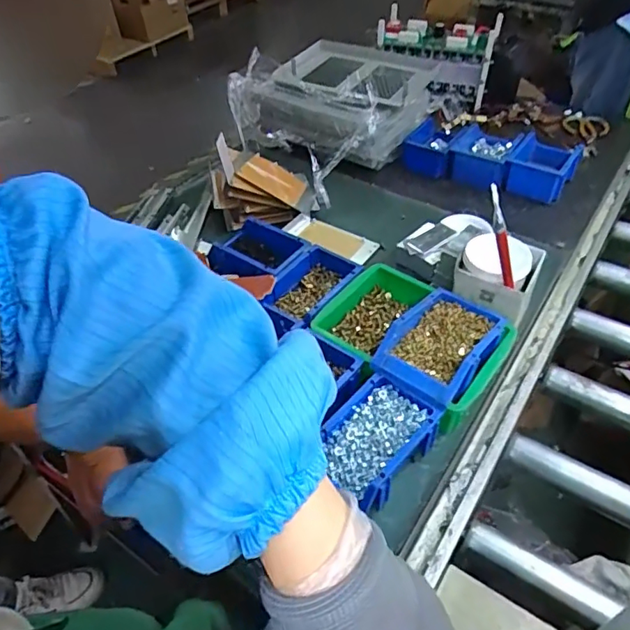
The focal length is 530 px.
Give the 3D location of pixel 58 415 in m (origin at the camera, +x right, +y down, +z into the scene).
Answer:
(-0.111, 0.043, 0.230)

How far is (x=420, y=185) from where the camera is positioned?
3.658 ft

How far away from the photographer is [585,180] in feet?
3.570

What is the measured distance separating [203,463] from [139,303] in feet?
0.254

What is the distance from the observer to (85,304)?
0.217 metres

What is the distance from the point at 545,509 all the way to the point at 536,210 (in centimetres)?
76.2

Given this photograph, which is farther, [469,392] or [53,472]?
[53,472]

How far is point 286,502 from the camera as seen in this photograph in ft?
0.722

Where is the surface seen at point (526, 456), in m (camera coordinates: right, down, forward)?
(0.287, 0.193, 0.720)

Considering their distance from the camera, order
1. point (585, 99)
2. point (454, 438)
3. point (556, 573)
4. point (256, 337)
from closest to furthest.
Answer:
point (256, 337), point (556, 573), point (454, 438), point (585, 99)

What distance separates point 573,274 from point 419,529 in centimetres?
53.8

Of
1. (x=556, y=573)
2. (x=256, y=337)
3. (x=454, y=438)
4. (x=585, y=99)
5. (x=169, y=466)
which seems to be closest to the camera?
(x=169, y=466)

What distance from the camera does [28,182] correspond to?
0.226m

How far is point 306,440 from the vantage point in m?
0.222

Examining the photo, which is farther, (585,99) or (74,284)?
(585,99)

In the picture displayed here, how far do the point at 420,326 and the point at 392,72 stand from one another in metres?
0.758

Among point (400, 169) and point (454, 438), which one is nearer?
point (454, 438)

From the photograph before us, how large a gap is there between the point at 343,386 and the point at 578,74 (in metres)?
1.142

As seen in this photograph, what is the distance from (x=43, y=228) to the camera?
0.213m

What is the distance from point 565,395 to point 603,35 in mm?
928

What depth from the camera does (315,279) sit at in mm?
846

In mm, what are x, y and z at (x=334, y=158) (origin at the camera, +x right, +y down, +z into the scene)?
(38, -295, 1000)

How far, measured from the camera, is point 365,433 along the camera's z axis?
645 mm
